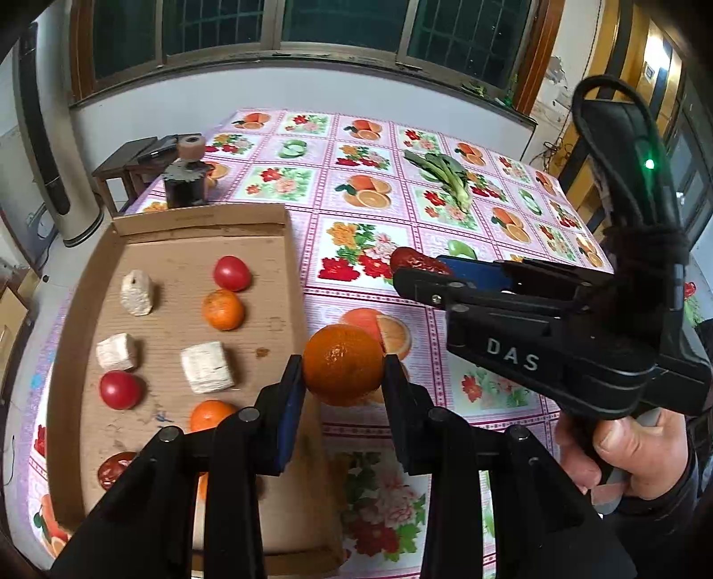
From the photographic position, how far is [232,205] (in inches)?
9.72

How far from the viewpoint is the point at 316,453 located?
0.487 feet

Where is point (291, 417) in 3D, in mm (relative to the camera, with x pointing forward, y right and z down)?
(85, -17, 42)

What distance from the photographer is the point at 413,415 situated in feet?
0.259

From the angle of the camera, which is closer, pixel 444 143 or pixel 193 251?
pixel 193 251

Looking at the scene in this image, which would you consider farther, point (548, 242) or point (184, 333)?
point (548, 242)

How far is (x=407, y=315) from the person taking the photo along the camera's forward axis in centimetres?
24.9

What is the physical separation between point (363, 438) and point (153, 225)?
0.927 ft

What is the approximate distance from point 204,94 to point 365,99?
0.800m

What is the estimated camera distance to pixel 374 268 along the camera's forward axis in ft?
0.918

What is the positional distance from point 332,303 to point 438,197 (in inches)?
10.58

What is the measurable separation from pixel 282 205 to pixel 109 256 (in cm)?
19.8

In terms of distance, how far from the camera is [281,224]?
0.277 m

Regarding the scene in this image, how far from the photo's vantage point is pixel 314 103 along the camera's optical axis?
106.7 cm

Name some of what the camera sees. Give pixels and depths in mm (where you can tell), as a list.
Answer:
- round orange tangerine [342,365]: 105 mm
- worktop [526,410]: 200 mm
- dark red date [114,467]
- shallow brown cardboard tray [285,249]

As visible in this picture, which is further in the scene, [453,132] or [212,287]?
[453,132]

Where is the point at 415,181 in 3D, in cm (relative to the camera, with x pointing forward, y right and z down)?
(41.7, 12.0, -18.3)

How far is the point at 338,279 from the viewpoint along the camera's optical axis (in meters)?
0.265
